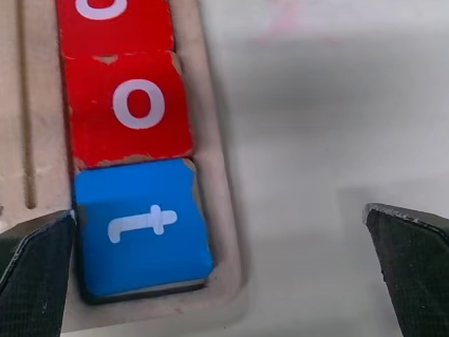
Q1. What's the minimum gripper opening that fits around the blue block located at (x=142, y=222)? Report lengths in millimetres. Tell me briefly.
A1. 31 millimetres

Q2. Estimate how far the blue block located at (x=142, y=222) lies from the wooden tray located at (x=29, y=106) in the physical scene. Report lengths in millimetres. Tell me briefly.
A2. I get 49 millimetres.

